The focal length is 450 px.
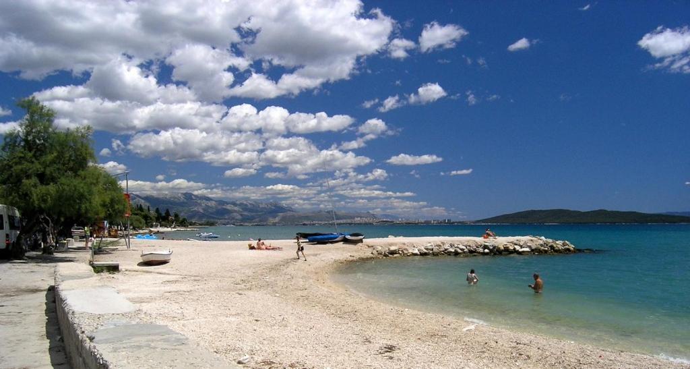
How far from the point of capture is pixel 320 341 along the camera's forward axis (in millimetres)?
8648

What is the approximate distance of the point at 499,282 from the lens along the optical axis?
23.3 meters

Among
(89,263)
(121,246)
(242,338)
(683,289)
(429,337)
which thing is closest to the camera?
(242,338)

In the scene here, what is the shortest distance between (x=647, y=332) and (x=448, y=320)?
578 cm

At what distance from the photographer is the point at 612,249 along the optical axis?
177 feet

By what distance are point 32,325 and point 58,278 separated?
10.7 feet

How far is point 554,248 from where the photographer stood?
47.0m

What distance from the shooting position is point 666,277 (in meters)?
27.8

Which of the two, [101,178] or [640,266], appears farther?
[640,266]

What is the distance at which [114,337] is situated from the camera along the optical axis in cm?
543

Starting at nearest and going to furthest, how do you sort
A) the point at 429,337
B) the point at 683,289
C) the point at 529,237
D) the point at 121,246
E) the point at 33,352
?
1. the point at 33,352
2. the point at 429,337
3. the point at 683,289
4. the point at 121,246
5. the point at 529,237

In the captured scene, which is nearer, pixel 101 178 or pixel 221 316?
pixel 221 316

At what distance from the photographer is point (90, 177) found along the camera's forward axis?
70.4ft

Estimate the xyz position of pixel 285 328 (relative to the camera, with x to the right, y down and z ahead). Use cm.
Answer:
(-127, 306, 961)

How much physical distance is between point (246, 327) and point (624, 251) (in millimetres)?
54532

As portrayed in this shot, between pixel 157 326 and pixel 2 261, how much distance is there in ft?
63.4

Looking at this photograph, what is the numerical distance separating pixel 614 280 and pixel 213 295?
22.9 metres

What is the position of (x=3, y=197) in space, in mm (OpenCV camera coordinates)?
(-14946, 589, 19688)

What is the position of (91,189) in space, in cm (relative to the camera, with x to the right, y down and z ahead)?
(-1171, 25, 2084)

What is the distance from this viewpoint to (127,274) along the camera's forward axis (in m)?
17.7

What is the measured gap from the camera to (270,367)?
21.1 ft

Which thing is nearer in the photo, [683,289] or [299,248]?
[683,289]

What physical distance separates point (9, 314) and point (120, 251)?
2312 cm
